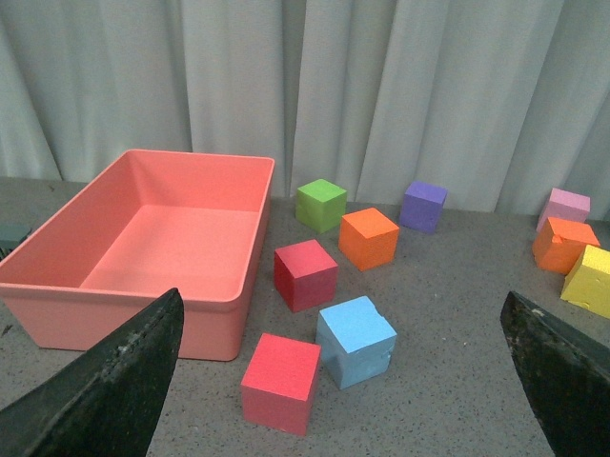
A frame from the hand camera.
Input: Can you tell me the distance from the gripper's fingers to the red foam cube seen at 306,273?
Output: It's 345mm.
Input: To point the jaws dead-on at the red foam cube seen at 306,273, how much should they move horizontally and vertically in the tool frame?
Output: Move 8mm to the left and 196mm down.
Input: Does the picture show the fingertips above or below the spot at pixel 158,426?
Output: In the picture, the fingertips are above the spot at pixel 158,426.
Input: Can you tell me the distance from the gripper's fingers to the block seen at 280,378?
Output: It's 252mm.
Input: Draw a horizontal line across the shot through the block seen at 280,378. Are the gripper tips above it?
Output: Yes.
